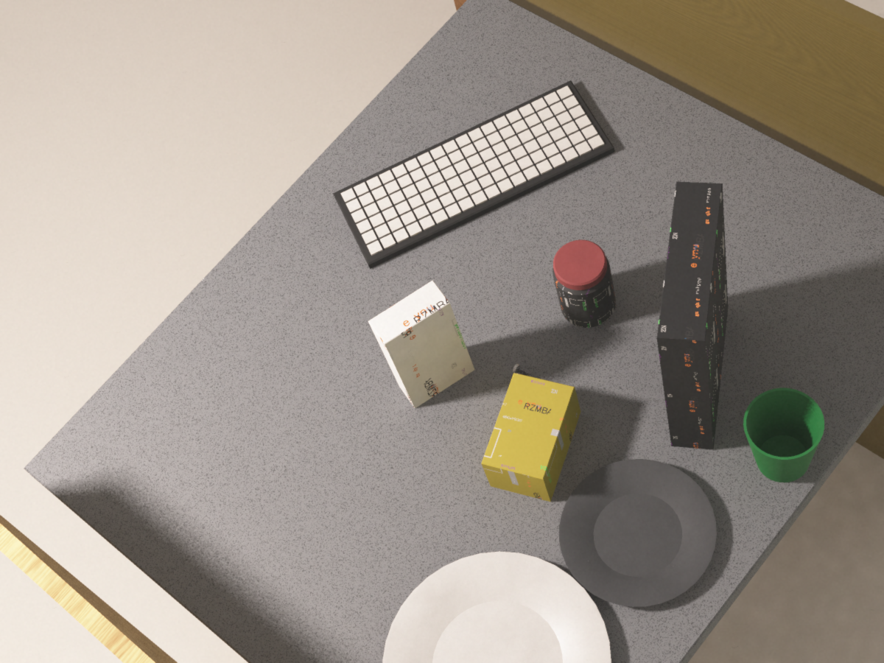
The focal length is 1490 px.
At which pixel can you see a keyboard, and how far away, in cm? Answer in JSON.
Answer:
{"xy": [472, 173], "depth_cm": 198.1}

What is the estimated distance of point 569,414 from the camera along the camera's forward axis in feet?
5.72

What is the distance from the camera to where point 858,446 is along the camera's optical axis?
2.57m

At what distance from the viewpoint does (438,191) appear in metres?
1.97

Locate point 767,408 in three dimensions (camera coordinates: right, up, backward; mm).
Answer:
(367, -87, -1685)

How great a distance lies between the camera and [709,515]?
169.3 cm

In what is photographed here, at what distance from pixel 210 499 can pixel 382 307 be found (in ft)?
1.08

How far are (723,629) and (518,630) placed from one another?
881mm

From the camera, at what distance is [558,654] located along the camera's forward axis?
166.0 cm

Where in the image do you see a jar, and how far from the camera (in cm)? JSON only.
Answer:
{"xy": [584, 283], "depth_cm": 176.2}

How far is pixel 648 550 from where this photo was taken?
169.8 centimetres

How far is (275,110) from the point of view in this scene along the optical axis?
3170 mm

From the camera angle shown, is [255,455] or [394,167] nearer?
[255,455]

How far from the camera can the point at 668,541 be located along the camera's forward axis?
1.70 m

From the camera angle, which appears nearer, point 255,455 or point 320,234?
point 255,455

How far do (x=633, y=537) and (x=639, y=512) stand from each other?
3.1 cm

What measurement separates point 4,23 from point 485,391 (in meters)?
2.08

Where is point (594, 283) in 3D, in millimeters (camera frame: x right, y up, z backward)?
(181, 57, -1767)

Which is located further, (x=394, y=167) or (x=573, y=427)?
(x=394, y=167)
